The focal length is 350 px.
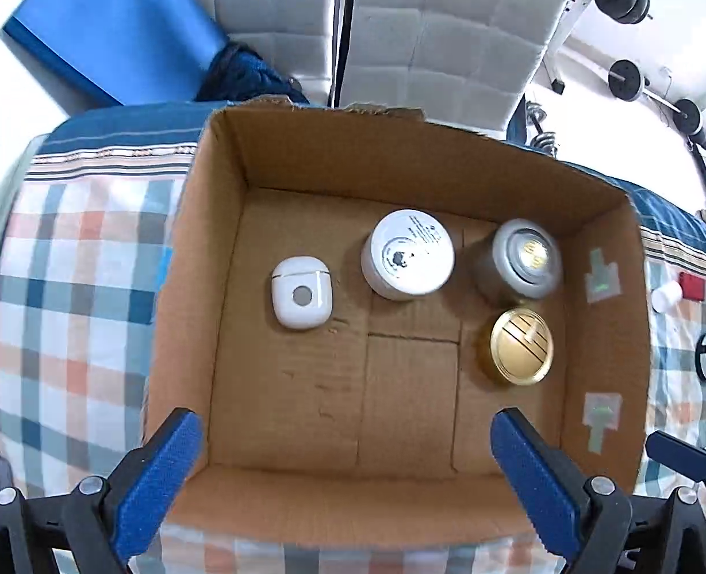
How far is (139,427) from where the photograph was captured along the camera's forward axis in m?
0.245

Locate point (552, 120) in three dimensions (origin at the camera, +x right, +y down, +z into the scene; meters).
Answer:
(0.939, -0.796, 1.341)

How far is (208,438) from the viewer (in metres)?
0.245

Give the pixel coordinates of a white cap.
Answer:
[667, 295]

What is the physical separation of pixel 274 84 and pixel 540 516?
79.9cm

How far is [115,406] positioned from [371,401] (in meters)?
0.225

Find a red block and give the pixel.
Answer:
(693, 286)

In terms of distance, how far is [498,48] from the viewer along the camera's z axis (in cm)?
52.5

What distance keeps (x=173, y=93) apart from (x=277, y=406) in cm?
60.2

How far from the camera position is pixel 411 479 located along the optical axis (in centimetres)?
25.6

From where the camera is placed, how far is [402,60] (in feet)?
1.914

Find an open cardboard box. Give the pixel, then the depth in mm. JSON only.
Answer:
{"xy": [204, 284], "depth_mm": 226}

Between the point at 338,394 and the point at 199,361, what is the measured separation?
0.362 feet

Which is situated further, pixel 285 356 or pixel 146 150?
pixel 146 150

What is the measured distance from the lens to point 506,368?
0.258 metres

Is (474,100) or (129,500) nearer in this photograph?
(129,500)

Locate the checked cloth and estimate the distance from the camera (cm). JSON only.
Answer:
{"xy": [66, 330], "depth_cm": 25.3}

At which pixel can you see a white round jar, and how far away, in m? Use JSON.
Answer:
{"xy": [409, 255], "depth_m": 0.260}

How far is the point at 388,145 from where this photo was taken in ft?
0.767

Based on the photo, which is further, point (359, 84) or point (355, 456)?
point (359, 84)

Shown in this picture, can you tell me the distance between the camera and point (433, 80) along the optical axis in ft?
2.062

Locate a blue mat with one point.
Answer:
(111,13)

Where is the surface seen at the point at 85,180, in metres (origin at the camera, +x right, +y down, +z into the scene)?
(-0.282, -0.118, 0.284)
